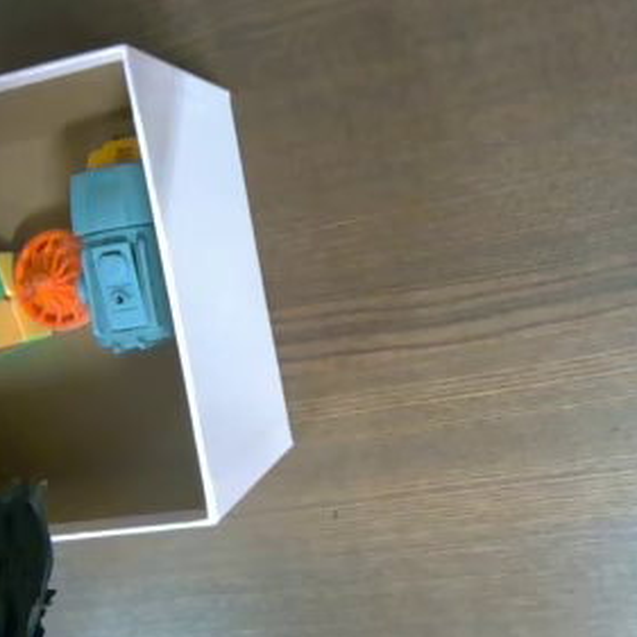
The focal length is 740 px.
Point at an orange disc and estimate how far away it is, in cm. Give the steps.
Position in the image: (51, 266)
Edge pixels: (42, 233), (57, 330)
Size in pixels = √((57 - 42)² + (330 - 233)²) = 98 px
Real size ≈ 5.0 cm
Distance from the camera = focal length · real size / size in pixels = 740 · 5.0 / 98 = 37.8 cm
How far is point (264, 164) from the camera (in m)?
0.377
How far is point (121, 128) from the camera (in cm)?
38.4
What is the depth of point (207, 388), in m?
0.290
